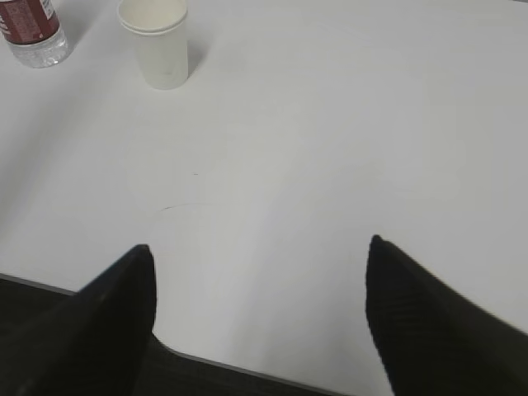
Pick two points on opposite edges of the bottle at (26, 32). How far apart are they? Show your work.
Real size ~ 6.1 cm
Opposite edges: (6, 41), (57, 19)
Apparent size = sqrt((57 - 6)**2 + (41 - 19)**2) = 56 px
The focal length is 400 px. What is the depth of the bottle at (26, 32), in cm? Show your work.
Distance from the camera = focal length * real size / apparent size = 400 * 6.1 / 56 = 43.6 cm
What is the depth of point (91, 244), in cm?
36.3
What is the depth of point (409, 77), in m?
0.51
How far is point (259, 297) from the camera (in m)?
0.34
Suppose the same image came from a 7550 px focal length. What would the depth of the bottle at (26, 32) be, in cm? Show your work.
Distance from the camera = focal length * real size / apparent size = 7550 * 6.1 / 56 = 822.4 cm
